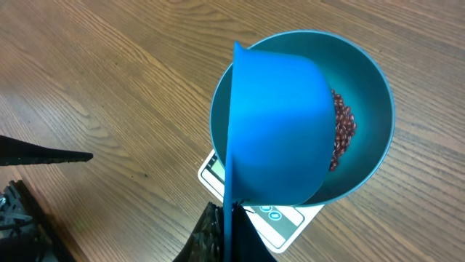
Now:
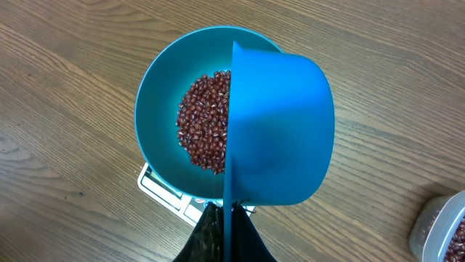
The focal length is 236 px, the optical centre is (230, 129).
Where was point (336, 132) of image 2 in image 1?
[415, 153]
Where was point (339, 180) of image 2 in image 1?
[414, 207]
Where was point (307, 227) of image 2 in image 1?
[368, 251]
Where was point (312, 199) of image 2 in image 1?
[377, 222]
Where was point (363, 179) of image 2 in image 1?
[446, 212]
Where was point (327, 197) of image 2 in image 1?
[396, 224]
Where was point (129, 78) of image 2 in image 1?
[201, 73]
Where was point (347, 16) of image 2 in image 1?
[449, 25]
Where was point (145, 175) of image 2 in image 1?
[206, 167]
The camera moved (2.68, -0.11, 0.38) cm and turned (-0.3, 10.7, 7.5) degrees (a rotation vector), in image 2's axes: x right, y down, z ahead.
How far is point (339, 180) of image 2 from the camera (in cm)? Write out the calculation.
Match in image 1: (414, 207)
Lens distortion: small
Corrected for the turn = (414, 207) rotated by (0.3, -10.7, -7.5) degrees = (359, 178)
Shift in x = 359 - 339 = 20 px
Pixels from centre = 359 - 230 = 129 px
Depth = (focal length * move right - pixels from centre * move ahead) / shift = (236 * 2.68 - 129 * 0.38) / 20 = (632.48 - 49.02) / 20 = 583.46 / 20 = 29.2 cm
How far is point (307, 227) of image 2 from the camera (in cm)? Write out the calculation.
Match in image 1: (368, 251)
Lens distortion: small
Corrected for the turn = (368, 251) rotated by (0.3, -10.7, -7.5) degrees = (327, 224)
Shift in x = 327 - 307 = 20 px
Pixels from centre = 327 - 230 = 97 px
Depth = (focal length * move right - pixels from centre * move ahead) / shift = (236 * 2.68 - 97 * 0.38) / 20 = (632.48 - 36.86) / 20 = 595.62 / 20 = 29.8 cm
